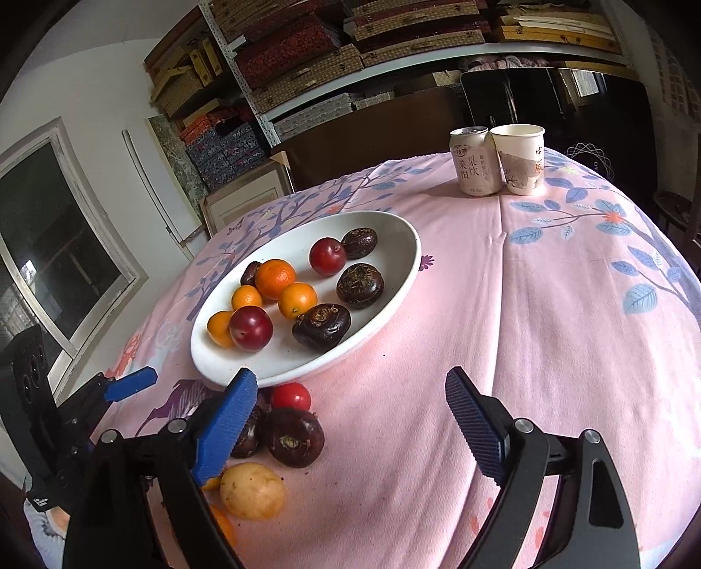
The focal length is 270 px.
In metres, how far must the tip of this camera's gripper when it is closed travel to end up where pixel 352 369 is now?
0.069

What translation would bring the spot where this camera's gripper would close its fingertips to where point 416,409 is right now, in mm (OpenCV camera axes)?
(38, 32, 24)

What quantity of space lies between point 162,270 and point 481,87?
1722 millimetres

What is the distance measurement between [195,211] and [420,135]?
1.333 m

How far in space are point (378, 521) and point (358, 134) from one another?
1227 millimetres

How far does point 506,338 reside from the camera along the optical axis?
16.0cm

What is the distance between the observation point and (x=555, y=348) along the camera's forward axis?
134mm

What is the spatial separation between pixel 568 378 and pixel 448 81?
48.46 inches

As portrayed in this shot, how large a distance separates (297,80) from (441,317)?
122.5cm

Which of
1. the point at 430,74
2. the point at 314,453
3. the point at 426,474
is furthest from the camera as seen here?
the point at 430,74

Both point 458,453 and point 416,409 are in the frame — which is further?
point 416,409

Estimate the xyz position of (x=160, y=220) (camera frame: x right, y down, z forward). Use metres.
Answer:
(-1.072, -0.436, 1.184)

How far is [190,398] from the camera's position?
0.237 m

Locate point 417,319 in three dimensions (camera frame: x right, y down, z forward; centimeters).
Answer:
(5.1, 1.6, 20.8)

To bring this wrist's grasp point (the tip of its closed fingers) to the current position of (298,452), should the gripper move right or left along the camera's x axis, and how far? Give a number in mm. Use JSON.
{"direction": "left", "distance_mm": 34}

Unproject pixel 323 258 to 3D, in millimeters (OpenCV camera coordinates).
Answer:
(-29, -40, 267)

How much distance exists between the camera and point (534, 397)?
0.122m

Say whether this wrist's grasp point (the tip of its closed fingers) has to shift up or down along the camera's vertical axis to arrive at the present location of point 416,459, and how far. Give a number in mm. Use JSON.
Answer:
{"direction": "down", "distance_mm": 53}

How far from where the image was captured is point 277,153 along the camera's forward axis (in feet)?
3.672

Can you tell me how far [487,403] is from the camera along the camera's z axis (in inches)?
3.18

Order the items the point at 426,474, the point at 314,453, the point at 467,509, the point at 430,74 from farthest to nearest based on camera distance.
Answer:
the point at 430,74 → the point at 314,453 → the point at 426,474 → the point at 467,509

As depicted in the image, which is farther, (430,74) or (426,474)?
(430,74)

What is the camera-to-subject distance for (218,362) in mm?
231

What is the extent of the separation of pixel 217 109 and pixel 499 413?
6.094 ft

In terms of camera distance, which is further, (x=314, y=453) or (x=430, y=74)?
(x=430, y=74)

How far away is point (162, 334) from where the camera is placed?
37.1 centimetres

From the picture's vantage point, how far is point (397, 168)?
503mm
